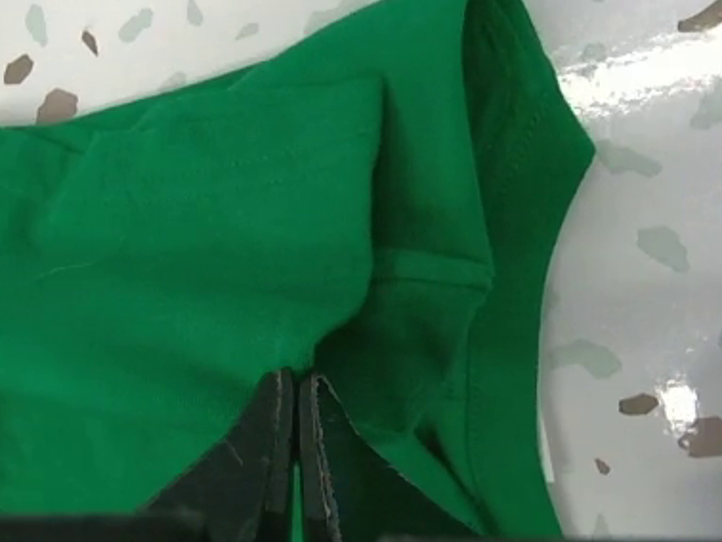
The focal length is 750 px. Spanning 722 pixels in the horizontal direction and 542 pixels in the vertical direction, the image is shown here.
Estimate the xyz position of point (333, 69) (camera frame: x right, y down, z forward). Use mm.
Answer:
(-8, -56, 212)

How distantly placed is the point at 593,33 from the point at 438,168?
0.181 ft

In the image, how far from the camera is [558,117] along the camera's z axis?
0.206m

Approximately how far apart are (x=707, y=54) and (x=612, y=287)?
65 mm

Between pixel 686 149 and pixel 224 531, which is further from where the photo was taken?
pixel 686 149

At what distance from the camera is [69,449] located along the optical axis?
27.0cm

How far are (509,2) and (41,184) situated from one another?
15.5 cm

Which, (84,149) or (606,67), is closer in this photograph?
(606,67)

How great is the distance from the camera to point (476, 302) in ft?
0.678

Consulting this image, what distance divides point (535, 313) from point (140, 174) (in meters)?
0.124

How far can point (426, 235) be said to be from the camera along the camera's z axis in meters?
0.204

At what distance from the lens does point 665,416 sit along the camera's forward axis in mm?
215

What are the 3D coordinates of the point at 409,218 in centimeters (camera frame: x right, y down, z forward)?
(1.3, -1.4, 20.5)

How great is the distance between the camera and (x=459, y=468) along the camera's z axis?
0.225m

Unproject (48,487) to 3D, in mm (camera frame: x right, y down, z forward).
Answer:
(-120, 83, 276)

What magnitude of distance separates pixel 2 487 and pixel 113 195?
0.137 metres

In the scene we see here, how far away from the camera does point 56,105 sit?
25.5 cm

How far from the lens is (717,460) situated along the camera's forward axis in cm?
21.3

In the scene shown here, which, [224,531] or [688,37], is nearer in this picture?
[224,531]

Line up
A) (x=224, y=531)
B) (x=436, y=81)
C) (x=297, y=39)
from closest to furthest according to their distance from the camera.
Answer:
(x=224, y=531)
(x=436, y=81)
(x=297, y=39)

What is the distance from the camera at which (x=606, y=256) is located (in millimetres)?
214

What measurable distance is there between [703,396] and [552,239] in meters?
0.060

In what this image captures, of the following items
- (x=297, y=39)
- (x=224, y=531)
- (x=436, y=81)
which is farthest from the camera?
(x=297, y=39)
